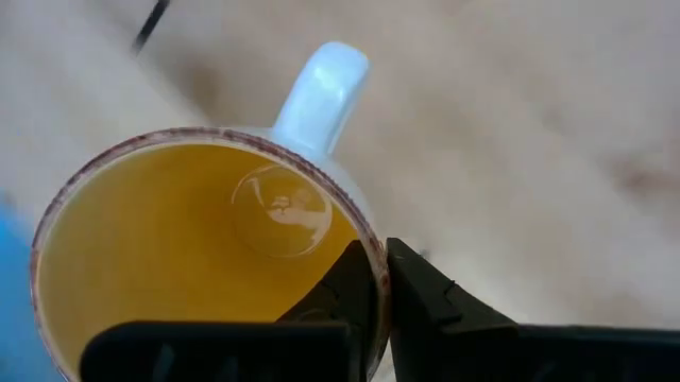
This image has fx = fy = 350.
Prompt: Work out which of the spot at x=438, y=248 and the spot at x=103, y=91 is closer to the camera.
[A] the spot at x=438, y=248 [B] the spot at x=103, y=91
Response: A

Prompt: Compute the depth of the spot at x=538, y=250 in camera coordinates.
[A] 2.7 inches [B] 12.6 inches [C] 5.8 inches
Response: B

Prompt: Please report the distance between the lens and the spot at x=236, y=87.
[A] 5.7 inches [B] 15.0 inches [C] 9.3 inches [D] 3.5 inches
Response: B

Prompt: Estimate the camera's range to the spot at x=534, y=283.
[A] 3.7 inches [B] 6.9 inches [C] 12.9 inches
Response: C

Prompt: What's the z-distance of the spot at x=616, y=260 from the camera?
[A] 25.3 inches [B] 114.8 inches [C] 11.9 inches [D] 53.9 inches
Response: C

